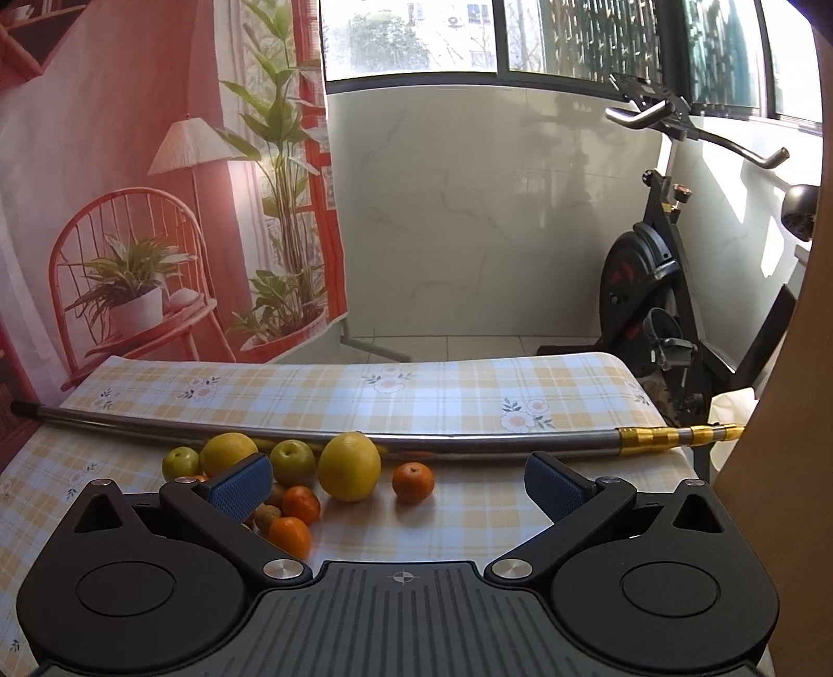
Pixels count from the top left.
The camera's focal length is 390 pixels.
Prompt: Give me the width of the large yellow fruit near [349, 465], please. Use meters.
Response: The width across the large yellow fruit near [349, 465] works out to 0.056 m.

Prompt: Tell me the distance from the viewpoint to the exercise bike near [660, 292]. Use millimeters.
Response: In camera coordinates, the exercise bike near [660, 292] has a depth of 872 mm.

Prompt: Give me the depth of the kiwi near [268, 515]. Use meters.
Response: The kiwi near [268, 515] has a depth from the camera of 0.312 m.

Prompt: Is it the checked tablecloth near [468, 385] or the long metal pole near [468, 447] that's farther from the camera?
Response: Out of the checked tablecloth near [468, 385] and the long metal pole near [468, 447], the one further from the camera is the checked tablecloth.

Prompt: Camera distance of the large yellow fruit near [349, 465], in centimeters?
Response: The large yellow fruit near [349, 465] sits 32.8 cm from the camera.

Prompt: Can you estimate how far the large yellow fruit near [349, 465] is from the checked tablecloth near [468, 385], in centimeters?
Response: Going straight from the checked tablecloth near [468, 385] to the large yellow fruit near [349, 465] covers 22.1 cm.

